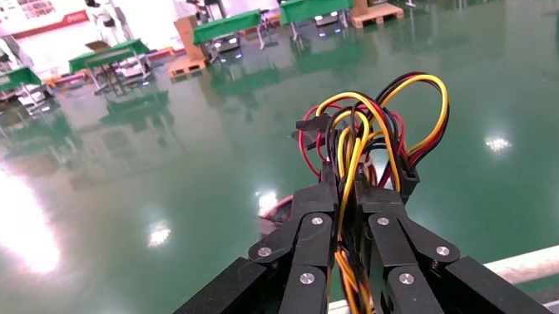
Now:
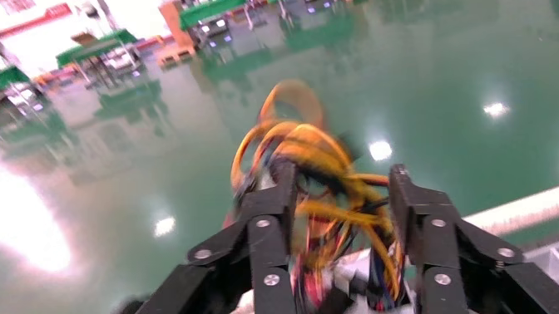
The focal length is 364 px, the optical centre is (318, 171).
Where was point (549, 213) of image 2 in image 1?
[543, 270]
